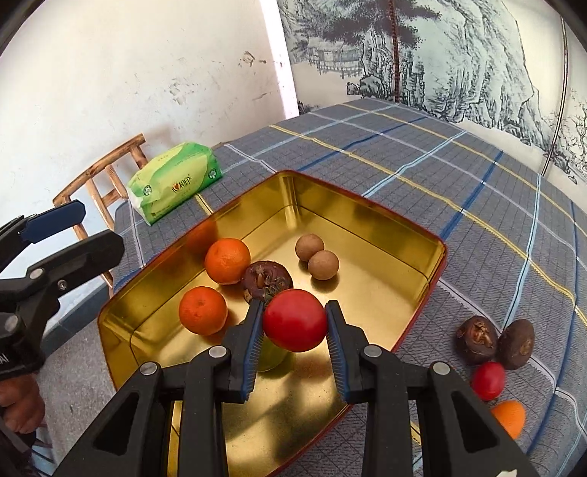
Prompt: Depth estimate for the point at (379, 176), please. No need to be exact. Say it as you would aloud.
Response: twenty-nine centimetres

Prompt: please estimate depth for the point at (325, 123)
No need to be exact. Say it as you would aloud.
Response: forty-four centimetres

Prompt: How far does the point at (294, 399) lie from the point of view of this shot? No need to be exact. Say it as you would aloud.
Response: thirteen centimetres

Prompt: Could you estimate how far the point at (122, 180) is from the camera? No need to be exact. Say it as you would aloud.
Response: seventy-three centimetres

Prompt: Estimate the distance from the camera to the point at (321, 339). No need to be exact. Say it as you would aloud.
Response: ten centimetres

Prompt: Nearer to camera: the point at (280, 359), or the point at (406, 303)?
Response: the point at (280, 359)

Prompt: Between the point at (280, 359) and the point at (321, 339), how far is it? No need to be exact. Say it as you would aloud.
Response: five centimetres

